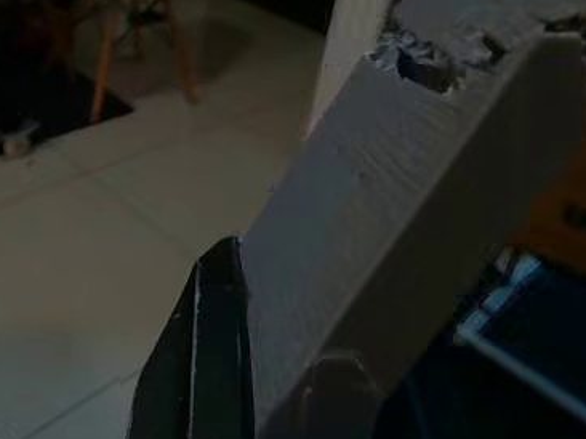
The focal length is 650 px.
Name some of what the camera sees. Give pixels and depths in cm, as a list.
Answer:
- grey mount [431, 181]: 6.3 cm

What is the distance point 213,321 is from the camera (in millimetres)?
75

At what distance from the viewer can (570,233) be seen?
0.86 meters

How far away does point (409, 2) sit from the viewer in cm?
8.0

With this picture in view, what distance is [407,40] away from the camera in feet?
0.24

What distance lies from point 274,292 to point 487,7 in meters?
0.04

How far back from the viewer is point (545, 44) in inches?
2.46

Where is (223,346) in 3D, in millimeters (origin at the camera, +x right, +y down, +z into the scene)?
(-8, 14, 72)

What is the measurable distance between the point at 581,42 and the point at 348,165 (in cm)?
2.6

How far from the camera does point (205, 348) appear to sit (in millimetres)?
72

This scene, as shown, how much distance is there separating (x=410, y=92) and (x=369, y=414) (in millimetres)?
33

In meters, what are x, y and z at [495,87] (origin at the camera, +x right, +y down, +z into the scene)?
(0.019, -0.013, 0.063)

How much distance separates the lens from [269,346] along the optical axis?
0.07 metres

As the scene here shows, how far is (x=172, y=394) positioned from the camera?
0.239ft
